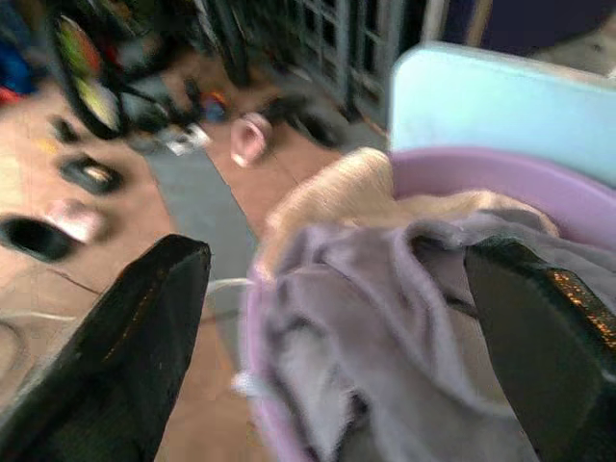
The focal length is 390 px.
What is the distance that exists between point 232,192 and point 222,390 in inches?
20.74

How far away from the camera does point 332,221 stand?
305 millimetres

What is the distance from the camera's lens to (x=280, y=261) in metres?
0.27

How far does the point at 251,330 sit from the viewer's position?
24.7 centimetres

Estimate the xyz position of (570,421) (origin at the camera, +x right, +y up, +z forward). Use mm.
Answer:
(45, -33, 66)

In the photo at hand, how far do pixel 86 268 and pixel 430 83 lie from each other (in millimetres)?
948

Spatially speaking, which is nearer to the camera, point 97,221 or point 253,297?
point 253,297

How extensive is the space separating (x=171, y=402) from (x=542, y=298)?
7.7 cm

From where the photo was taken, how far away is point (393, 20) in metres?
0.97

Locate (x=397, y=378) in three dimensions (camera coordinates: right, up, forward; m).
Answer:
(0.045, -0.076, 0.192)

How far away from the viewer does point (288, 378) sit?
223 mm

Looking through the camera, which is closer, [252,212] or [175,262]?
[175,262]

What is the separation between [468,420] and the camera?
18.5 cm

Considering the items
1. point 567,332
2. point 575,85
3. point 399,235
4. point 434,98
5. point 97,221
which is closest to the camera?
point 567,332

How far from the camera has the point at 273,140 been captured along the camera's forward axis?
3.968ft

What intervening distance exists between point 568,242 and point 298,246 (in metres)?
0.20

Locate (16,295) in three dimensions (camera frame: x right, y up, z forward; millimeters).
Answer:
(-721, -170, 961)

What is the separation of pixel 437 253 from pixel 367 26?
3.413 ft

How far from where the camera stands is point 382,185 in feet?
1.13

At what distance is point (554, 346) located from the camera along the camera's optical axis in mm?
69

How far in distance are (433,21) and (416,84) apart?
2.564 ft

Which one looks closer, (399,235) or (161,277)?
(161,277)

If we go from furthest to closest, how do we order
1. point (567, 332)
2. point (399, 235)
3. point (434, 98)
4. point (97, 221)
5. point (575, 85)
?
point (97, 221) > point (434, 98) > point (575, 85) > point (399, 235) > point (567, 332)
